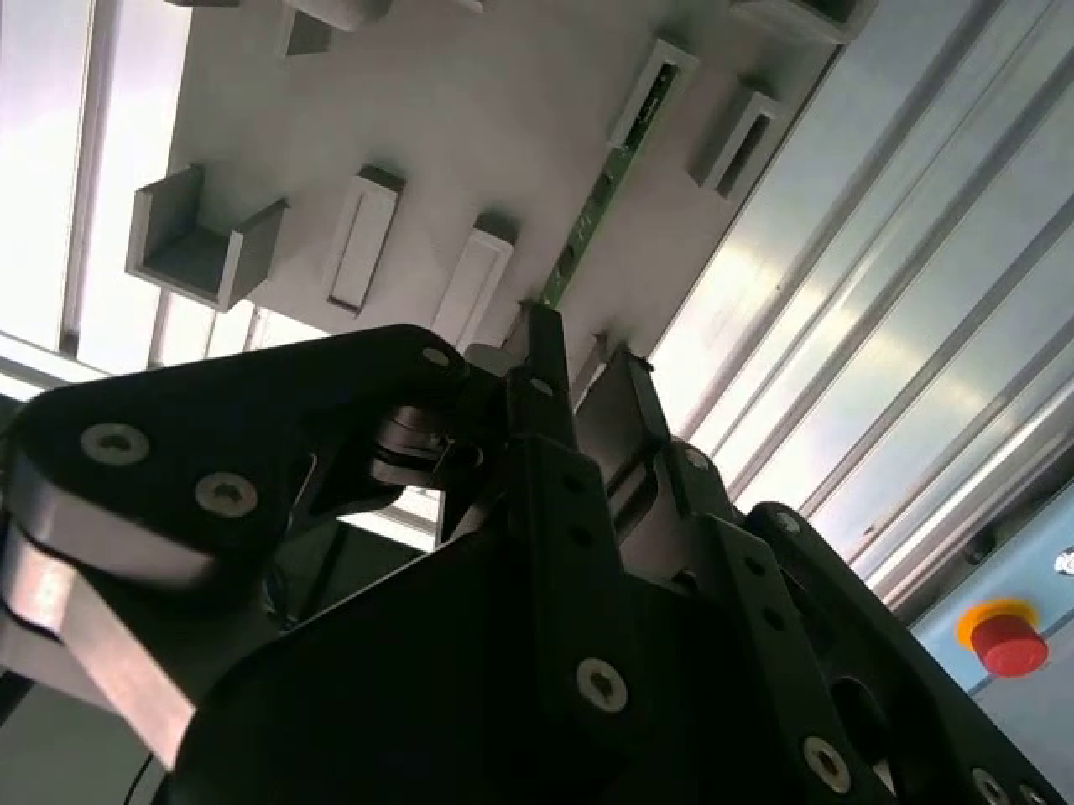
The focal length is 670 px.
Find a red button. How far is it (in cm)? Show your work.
Pixel: (1009, 646)
Opposite edges: (982, 660), (1035, 630)
Span in pixels = √((1035 - 982)² + (660 - 630)²) = 61 px
Actual span ≈ 2.7 cm
Distance from the camera = focal length · actual span / span in pixels = 670 · 2.7 / 61 = 29.7 cm
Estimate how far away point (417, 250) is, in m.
0.267
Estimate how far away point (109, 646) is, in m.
0.066
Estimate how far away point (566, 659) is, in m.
0.065
